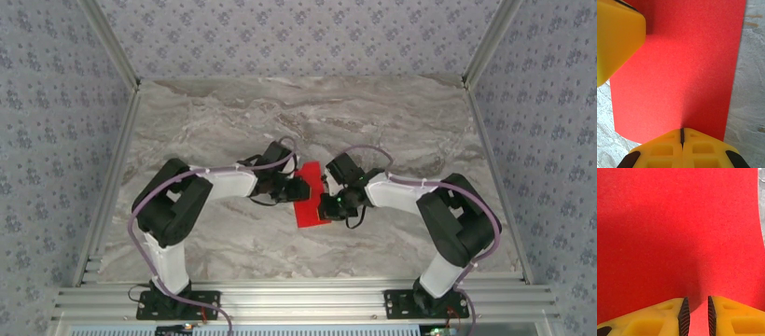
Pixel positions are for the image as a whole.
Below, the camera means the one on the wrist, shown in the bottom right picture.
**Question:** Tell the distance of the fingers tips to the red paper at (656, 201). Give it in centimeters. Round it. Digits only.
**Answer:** 5

